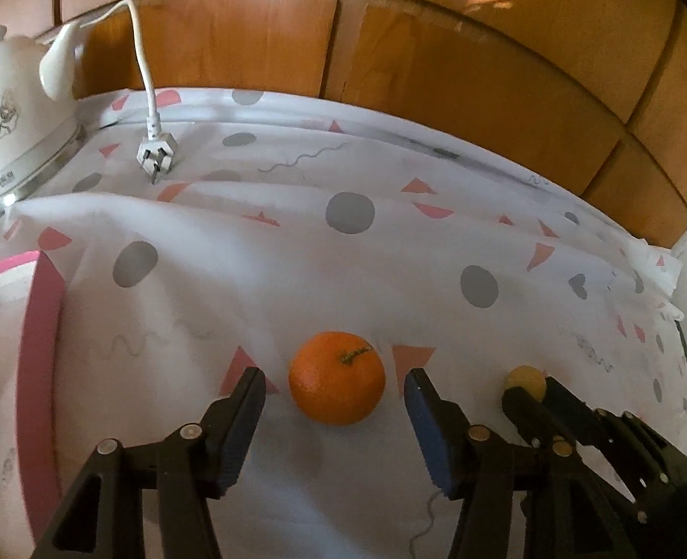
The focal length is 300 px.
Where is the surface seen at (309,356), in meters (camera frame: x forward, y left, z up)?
(0.108, 0.013, -0.028)

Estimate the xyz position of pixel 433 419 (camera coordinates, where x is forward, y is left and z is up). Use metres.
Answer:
(0.080, -0.027, -0.041)

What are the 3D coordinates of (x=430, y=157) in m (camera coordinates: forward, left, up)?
(0.265, -0.085, 0.118)

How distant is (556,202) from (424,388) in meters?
0.348

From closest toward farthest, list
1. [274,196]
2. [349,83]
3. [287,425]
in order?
[287,425] < [274,196] < [349,83]

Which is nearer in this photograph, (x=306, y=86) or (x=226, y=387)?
(x=226, y=387)

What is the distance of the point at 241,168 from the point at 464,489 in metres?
0.231

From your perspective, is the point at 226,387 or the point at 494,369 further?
the point at 494,369

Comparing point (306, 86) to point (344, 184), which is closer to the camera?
point (344, 184)

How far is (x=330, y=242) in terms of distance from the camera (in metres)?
0.175

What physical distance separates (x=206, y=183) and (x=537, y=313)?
9.95 inches

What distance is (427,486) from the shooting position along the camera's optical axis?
0.109 metres

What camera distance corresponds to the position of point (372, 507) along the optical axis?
9.9 centimetres

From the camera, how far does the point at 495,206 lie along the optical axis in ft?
0.831

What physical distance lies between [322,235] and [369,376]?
0.314 ft

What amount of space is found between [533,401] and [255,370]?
0.434 feet

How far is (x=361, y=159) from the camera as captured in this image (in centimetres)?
23.8

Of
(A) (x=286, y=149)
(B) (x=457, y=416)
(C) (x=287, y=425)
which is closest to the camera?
(B) (x=457, y=416)

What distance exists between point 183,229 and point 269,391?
0.101m

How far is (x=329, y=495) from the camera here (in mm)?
99

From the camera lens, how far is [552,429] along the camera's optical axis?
0.098 metres

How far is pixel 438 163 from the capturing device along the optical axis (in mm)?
265

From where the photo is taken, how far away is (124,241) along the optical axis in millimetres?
142
